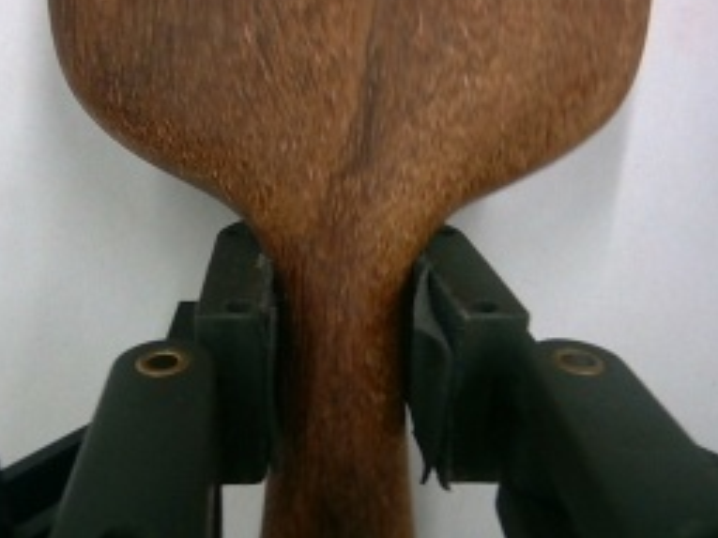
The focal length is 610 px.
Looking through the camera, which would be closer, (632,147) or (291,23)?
(291,23)

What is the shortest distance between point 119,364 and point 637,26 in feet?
0.271

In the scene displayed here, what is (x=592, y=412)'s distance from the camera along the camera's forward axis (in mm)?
64

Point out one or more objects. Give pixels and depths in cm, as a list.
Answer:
- brush (347, 94): 8.2 cm

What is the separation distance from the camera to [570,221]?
120 millimetres

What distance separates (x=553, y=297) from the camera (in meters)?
0.118

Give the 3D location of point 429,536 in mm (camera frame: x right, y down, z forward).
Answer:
(13, 49, 113)

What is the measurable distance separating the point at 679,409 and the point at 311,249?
3.17 inches

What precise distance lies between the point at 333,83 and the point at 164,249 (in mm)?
48

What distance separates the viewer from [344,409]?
0.082 metres

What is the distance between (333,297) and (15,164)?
0.226 ft

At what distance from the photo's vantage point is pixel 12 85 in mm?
109

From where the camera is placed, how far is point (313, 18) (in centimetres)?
8.1

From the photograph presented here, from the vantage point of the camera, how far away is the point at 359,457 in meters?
0.081

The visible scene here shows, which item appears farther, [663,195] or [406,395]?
[663,195]

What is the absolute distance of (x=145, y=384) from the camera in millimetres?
66

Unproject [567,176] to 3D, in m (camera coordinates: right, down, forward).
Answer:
(0.039, -0.017, 0.120)
